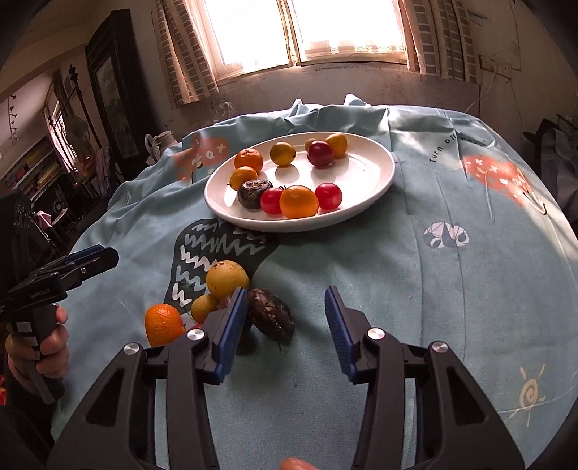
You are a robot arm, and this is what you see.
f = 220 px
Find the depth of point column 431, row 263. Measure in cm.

The depth of point column 431, row 263 is 16.0 cm.

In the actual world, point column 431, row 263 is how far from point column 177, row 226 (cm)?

The distance of point column 431, row 263 from point column 177, row 226 is about 30.5 cm.

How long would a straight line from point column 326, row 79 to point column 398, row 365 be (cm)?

The distance separating point column 326, row 79 and point column 398, row 365 is roughly 113.3 cm.

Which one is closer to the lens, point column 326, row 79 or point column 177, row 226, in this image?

In the comparison between point column 326, row 79 and point column 177, row 226, the closer to the camera is point column 177, row 226.

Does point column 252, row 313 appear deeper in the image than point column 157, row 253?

no

